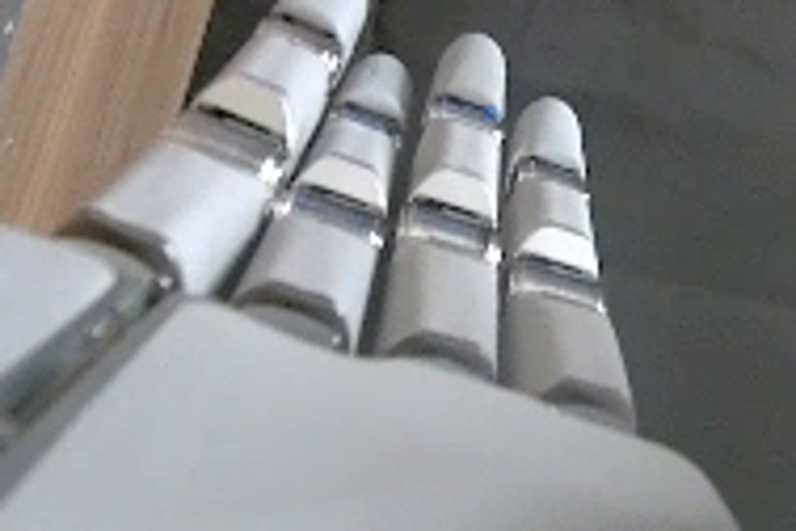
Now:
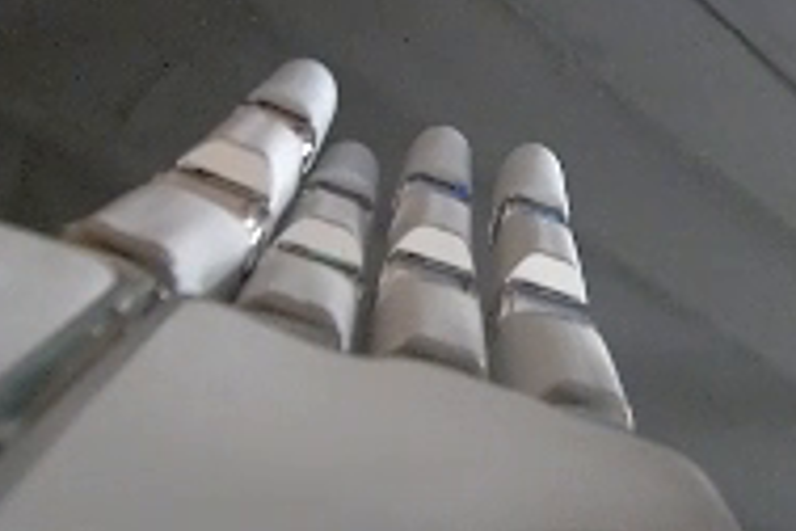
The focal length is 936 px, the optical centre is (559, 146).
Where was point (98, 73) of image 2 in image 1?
[496, 9]
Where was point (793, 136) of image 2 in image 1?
out of view
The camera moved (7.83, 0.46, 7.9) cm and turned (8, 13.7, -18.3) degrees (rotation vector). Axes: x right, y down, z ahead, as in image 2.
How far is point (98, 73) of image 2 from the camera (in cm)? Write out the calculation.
Same point in image 1: (496, 9)
Lens distortion: small, but non-square pixels can throw off triangulation
Estimated depth ≈ 48.5 cm
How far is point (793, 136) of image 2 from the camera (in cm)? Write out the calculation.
Same point in image 1: out of view, so can't triangulate
Estimated depth ≈ 66.8 cm
